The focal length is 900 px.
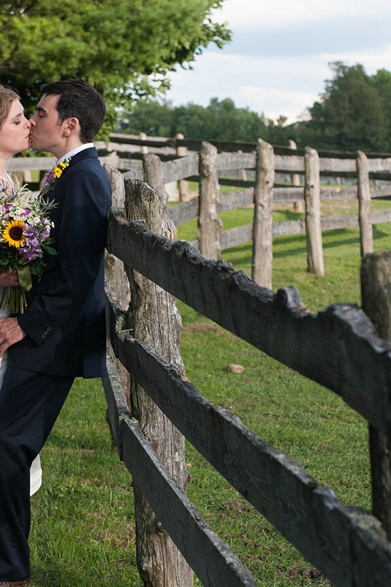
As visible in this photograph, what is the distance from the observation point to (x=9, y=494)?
388cm

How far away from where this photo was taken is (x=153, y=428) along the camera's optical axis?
12.2 ft

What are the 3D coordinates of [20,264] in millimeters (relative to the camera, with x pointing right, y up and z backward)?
(-744, 121, -3801)

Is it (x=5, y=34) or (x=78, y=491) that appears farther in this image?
(x=5, y=34)

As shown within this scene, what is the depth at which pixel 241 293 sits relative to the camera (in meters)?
2.13

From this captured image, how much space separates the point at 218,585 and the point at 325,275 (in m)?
10.6

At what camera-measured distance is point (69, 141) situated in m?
3.99

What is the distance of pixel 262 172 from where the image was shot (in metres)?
11.6

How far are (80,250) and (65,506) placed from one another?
168 centimetres

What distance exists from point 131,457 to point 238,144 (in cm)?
1490

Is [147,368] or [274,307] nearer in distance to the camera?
[274,307]

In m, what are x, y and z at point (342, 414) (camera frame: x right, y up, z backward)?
(1.13, -0.93, -6.88)

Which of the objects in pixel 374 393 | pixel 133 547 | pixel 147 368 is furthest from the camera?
pixel 133 547

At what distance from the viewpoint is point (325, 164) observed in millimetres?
16803

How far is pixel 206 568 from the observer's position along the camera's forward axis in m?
2.68

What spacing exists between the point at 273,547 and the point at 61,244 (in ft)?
6.26

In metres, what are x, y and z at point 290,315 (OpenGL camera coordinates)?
(0.19, -0.04, -1.84)

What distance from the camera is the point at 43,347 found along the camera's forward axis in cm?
384

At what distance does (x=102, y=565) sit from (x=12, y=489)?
1.97 feet

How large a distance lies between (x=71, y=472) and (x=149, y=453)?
2116 millimetres

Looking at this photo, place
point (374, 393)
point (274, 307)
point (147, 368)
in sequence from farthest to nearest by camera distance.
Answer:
point (147, 368), point (274, 307), point (374, 393)

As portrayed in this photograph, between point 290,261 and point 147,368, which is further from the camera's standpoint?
point 290,261

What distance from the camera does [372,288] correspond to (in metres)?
1.65
